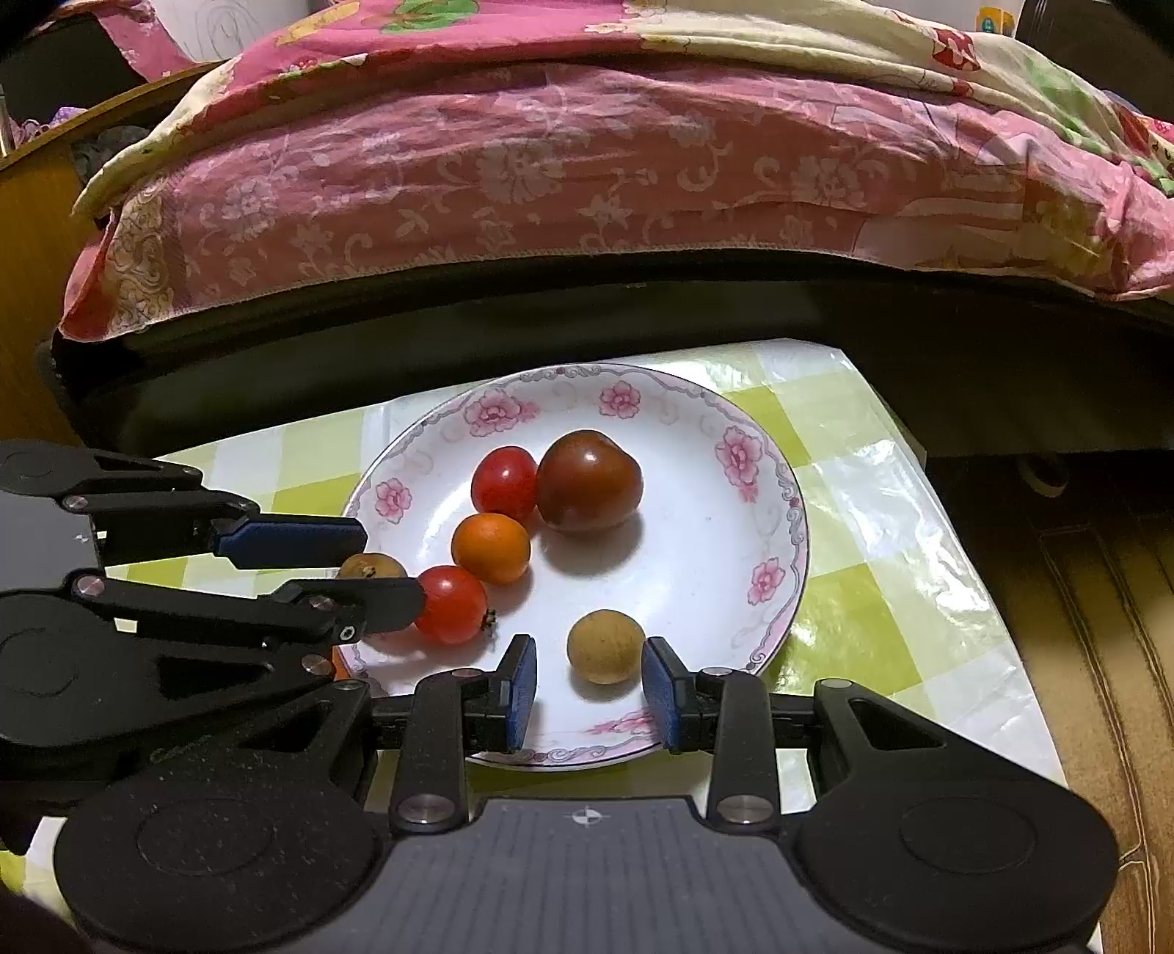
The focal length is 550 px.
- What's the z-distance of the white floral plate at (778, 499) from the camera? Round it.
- It's roughly 8 inches from the lens.
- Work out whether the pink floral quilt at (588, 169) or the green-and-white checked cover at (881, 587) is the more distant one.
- Probably the pink floral quilt.
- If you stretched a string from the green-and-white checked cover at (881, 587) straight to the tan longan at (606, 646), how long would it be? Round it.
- That's roughly 5 inches.
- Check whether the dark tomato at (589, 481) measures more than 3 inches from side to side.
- No
